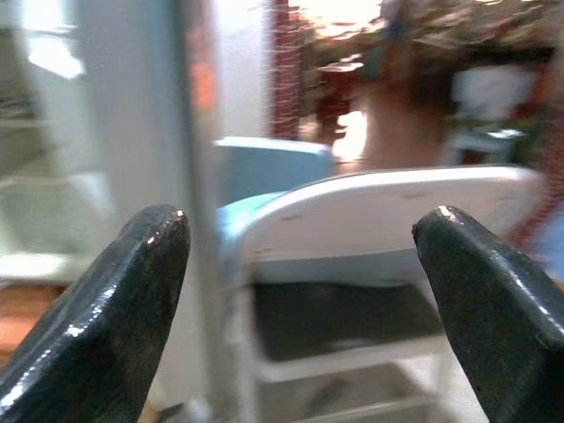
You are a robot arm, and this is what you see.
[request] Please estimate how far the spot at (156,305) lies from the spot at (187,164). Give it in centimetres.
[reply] In the real scene, the spot at (156,305) and the spot at (187,164) are separated by 36.3 cm, point to point.
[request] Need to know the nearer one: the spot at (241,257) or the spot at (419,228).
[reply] Of the spot at (241,257) and the spot at (419,228), the shallower in depth is the spot at (419,228).
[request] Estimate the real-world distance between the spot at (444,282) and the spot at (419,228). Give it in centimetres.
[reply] The 3D distance between the spot at (444,282) and the spot at (419,228) comes to 1.8 cm.
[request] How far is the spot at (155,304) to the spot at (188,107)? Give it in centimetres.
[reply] The real-world distance between the spot at (155,304) and the spot at (188,107) is approximately 34.9 cm.
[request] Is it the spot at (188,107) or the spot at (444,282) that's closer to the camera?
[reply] Out of the spot at (188,107) and the spot at (444,282), closest to the camera is the spot at (444,282).
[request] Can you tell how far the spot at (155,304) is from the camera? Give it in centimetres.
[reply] The range from the camera to the spot at (155,304) is 7.5 cm.
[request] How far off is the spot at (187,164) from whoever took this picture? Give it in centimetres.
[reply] The distance between the lens and the spot at (187,164) is 42.0 cm.
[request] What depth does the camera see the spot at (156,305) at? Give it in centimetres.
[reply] Along the camera's viewing axis, the spot at (156,305) is 7.5 cm out.
